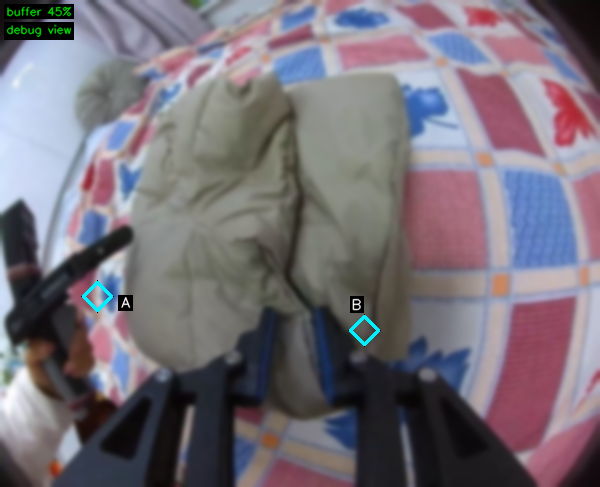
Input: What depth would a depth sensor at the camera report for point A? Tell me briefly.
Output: Somewhere near 43.6 centimeters.
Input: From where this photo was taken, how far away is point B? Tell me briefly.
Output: Somewhere near 11.2 centimeters.
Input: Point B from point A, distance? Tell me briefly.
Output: approx 64.2 centimeters
